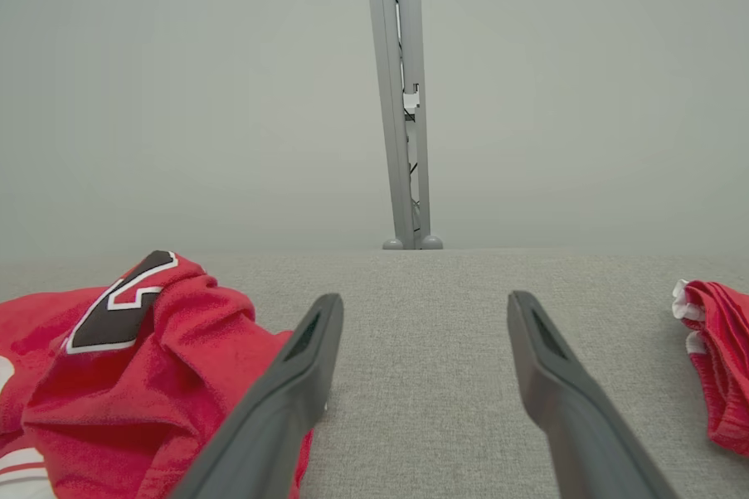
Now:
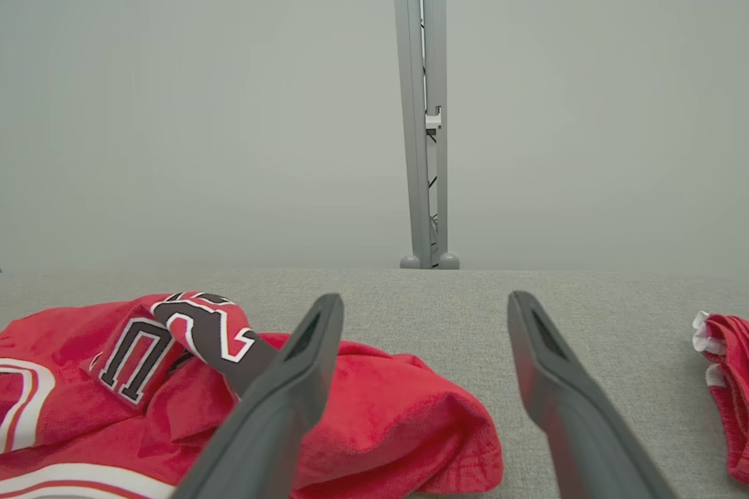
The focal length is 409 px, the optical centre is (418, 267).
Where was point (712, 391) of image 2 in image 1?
[692, 358]
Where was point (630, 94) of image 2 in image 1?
[610, 68]
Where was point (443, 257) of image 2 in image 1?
[426, 240]
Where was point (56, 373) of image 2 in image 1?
[16, 362]
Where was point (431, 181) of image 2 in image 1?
[412, 166]
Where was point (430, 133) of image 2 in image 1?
[409, 118]
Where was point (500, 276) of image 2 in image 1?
[481, 254]
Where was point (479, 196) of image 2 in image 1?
[460, 176]
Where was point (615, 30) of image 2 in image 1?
[593, 2]
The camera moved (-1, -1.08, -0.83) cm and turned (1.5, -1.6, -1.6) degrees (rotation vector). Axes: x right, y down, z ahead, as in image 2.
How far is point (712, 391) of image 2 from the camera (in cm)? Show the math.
Match in image 1: (692, 358)
Lens distortion: small
Corrected for the turn = (692, 358) rotated by (-1.5, 1.6, 1.6) degrees = (708, 379)
Parallax in y = 379 − 391 = -12 px
Pixels from centre = 379 − 267 = 112 px
Depth = (focal length × move down − pixels from centre × move ahead) ÷ parallax = (409 × (-1.08) − 112 × (-0.83)) ÷ (-12) = (-441.72 − (-92.96)) ÷ (-12) = -348.76 ÷ (-12) = 29.1 cm
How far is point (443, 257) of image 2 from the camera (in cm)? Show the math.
Match in image 1: (426, 240)
Lens distortion: small
Corrected for the turn = (426, 240) rotated by (-1.5, 1.6, 1.6) degrees = (438, 251)
Parallax in y = 251 − 257 = -6 px, too small to triangulate
Estimated depth ≈ 76.9 cm
